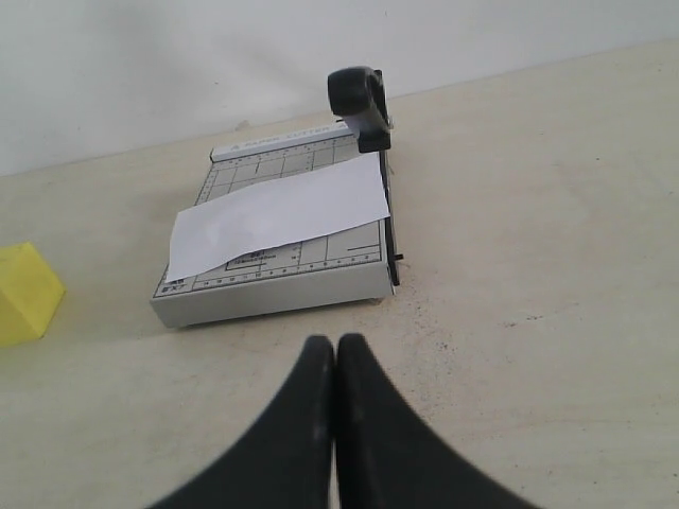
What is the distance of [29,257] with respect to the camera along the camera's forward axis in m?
0.45

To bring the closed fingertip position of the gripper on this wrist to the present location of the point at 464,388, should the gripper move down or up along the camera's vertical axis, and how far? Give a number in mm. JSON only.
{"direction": "down", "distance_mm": 59}

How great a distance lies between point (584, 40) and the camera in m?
0.60

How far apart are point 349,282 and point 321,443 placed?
291 mm

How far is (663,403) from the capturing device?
0.27 meters

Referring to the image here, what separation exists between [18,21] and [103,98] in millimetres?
123

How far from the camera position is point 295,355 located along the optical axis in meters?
0.36

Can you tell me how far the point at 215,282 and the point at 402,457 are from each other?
0.33 metres

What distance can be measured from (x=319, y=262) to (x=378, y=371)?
27.4cm

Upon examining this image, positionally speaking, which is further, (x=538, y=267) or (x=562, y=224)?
(x=562, y=224)

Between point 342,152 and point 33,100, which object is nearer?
point 342,152

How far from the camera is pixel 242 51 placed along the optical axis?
638 mm

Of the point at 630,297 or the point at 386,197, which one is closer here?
the point at 630,297

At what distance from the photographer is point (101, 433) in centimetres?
35.0

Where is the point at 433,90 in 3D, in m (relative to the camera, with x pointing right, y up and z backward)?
(0.118, 0.175, -0.646)

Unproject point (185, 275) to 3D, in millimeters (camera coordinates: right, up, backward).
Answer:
(-116, -32, -399)

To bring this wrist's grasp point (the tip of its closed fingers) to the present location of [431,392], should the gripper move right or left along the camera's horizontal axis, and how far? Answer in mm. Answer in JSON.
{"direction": "right", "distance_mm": 56}

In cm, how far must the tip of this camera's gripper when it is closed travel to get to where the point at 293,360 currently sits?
24.5

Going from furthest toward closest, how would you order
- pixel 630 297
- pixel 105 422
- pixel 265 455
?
pixel 105 422, pixel 630 297, pixel 265 455

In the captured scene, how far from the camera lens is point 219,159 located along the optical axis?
1.798ft

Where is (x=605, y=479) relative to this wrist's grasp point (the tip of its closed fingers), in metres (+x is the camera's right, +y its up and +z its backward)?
(0.127, -0.085, -0.129)

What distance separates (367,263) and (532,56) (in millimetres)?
404

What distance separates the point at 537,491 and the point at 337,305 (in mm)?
180

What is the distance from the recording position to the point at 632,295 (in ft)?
1.08

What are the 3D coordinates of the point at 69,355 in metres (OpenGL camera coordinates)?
(-0.213, -0.098, -0.420)

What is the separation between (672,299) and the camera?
0.32 m

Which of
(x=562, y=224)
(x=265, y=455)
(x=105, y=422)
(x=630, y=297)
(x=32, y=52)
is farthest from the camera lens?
(x=32, y=52)
